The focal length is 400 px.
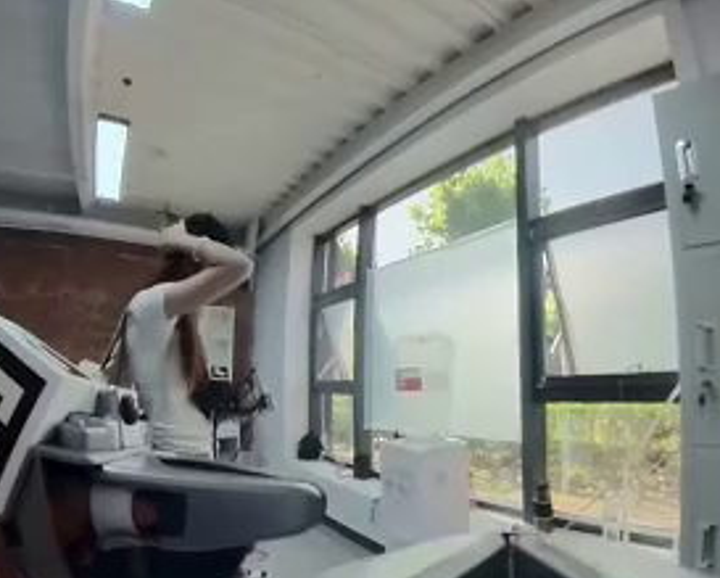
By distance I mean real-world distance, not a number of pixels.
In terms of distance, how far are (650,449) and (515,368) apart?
0.822m

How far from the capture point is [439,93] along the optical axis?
220.3 centimetres

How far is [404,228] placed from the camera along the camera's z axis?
308.5 centimetres

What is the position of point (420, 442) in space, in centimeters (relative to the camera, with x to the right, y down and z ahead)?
(23.3, 65.4, 163.6)

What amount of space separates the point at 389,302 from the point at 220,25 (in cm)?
207.5

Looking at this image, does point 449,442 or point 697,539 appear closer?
point 697,539

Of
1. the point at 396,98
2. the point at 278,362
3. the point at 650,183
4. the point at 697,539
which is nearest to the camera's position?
the point at 697,539

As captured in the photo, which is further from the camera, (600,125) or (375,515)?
(375,515)

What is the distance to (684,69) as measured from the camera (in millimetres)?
1086

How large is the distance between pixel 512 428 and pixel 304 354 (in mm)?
2492

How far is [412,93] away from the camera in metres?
2.446

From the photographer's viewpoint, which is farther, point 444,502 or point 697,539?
point 444,502

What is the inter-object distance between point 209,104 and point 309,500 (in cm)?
307.9

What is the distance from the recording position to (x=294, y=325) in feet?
13.244

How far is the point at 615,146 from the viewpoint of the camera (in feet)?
5.392

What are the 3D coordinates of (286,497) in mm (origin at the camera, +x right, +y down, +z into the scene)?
(-40, 98, 186)

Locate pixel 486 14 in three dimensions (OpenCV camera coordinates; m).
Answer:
(0.535, -1.426, 1.800)

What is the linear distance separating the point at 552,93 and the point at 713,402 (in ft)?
6.026

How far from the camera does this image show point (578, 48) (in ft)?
5.027

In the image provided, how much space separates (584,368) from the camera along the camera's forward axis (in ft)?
5.263

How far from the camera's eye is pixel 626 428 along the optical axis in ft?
4.539

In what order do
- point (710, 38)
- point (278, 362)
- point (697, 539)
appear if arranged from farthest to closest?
1. point (278, 362)
2. point (710, 38)
3. point (697, 539)

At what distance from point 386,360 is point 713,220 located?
8.364 ft
